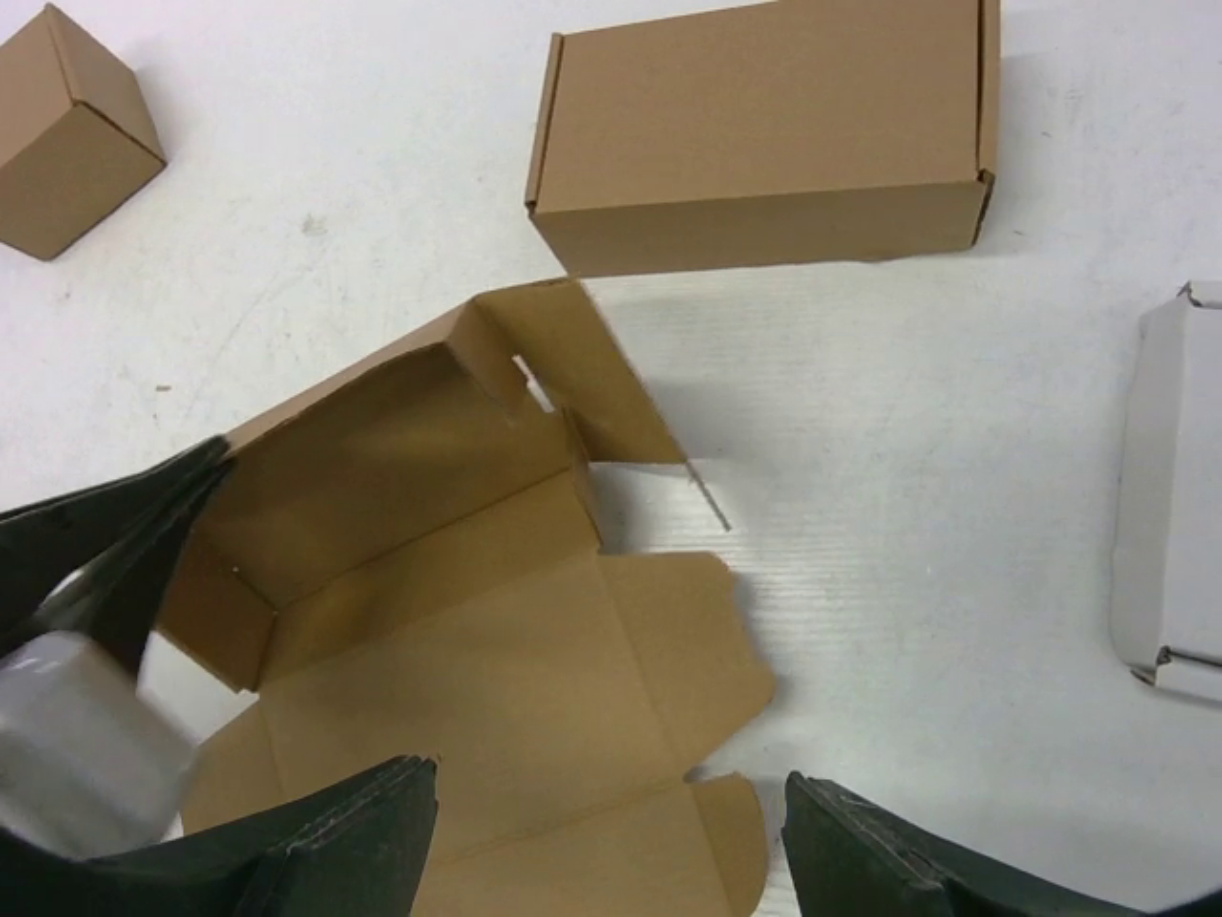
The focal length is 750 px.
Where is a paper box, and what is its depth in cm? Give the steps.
Pixel: (783, 132)
Opposite edges: (535, 147), (995, 120)
Size in the image = √((995 − 535)² + (147 − 120)²) = 461 px
Real size ≈ 17.3 cm
Distance = focal length × real size ÷ size in the image = 750 × 17.3 ÷ 461 = 28.1 cm
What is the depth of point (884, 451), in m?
0.29
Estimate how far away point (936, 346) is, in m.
0.29
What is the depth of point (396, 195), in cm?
40.0
